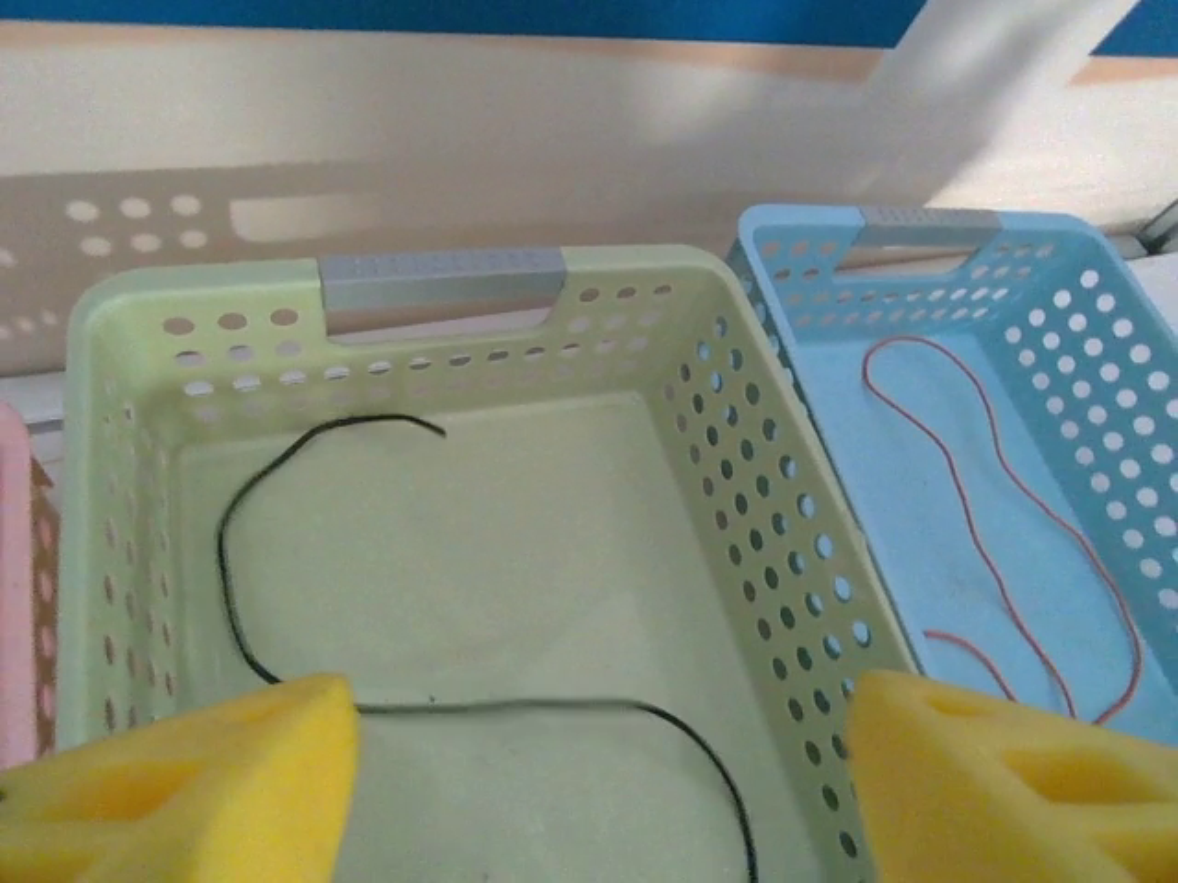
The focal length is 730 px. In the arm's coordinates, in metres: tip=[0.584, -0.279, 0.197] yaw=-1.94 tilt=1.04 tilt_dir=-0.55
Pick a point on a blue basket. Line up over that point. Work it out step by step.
Blue basket: at (930, 230)
Spot straight below the gripper: (453, 817)
Error right in the picture ≈ 0.178 m
Error up in the picture ≈ 0.228 m
Picture right, in the arm's axes = (cos(yaw), sin(yaw)) = (cos(-1.94), sin(-1.94)) = (-0.361, -0.933)
Picture up, in the arm's axes = (-sin(yaw), cos(yaw)) = (0.933, -0.361)
Move = error right * picture right + error up * picture up = 0.178 * (-0.361, -0.933) + 0.228 * (0.933, -0.361) = (0.148, -0.248) m
New position = tip + move = (0.584, -0.279) + (0.148, -0.248) = (0.732, -0.527) m
Length of the move = sqrt(0.148^2 + (-0.248)^2) = 0.289 m
Already lined up (within 0.02 m)? 0.289 >= 0.02, so no
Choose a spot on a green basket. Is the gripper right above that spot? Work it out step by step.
Green basket: at (442, 286)
Spot straight below the gripper: (453, 817)
Error right in the picture ≈ -0.027 m
Error up in the picture ≈ 0.146 m
Picture right, in the arm's axes = (cos(yaw), sin(yaw)) = (cos(-1.94), sin(-1.94)) = (-0.361, -0.933)
Picture up, in the arm's axes = (-sin(yaw), cos(yaw)) = (0.933, -0.361)
Move = error right * picture right + error up * picture up = -0.027 * (-0.361, -0.933) + 0.146 * (0.933, -0.361) = (0.146, -0.028) m
New position = tip + move = (0.584, -0.279) + (0.146, -0.028) = (0.730, -0.307) m
Length of the move = sqrt(0.146^2 + (-0.028)^2) = 0.149 m
Lined up (within 0.02 m)? 0.149 >= 0.02, so no
